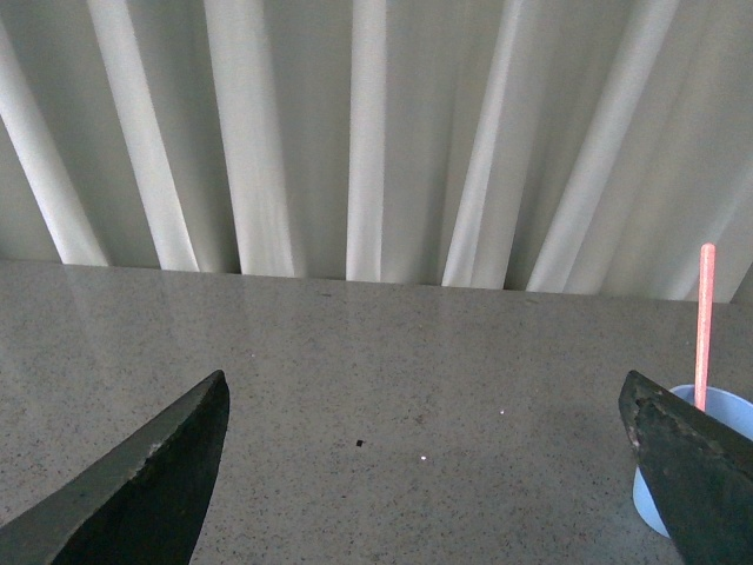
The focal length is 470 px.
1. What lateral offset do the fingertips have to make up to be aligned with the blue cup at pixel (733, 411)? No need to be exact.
Probably 25 cm to the right.
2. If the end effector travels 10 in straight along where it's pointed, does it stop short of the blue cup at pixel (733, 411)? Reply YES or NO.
NO
